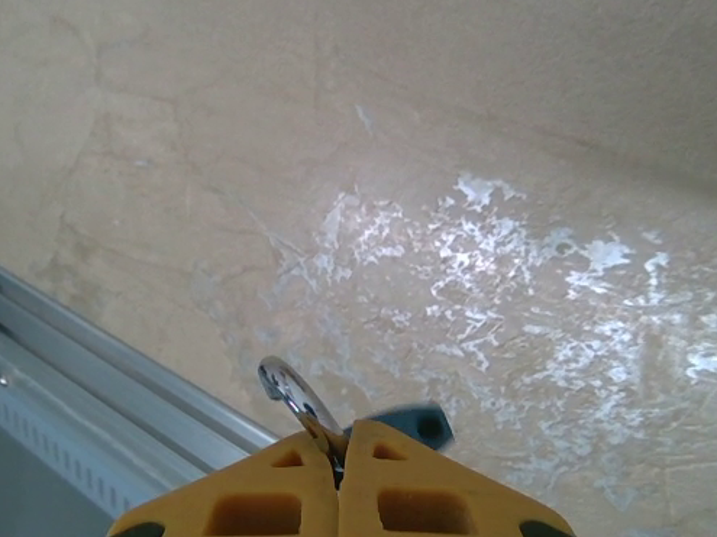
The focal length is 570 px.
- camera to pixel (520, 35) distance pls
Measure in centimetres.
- Around 14.7 cm.
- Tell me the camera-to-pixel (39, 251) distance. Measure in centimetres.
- I'd say 29.9 cm.
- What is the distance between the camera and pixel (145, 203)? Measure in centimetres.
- Pixel (145, 203) sits about 24.3 cm away.
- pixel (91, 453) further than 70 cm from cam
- No.
